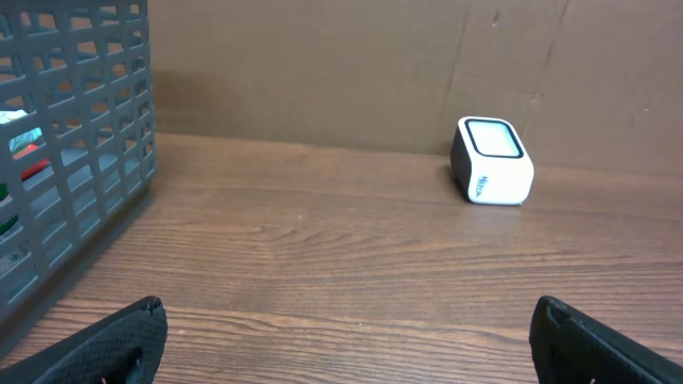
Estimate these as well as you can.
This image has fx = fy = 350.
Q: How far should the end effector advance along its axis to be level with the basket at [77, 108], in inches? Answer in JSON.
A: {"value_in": 7.7}
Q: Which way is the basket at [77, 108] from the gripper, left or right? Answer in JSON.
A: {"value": "left"}
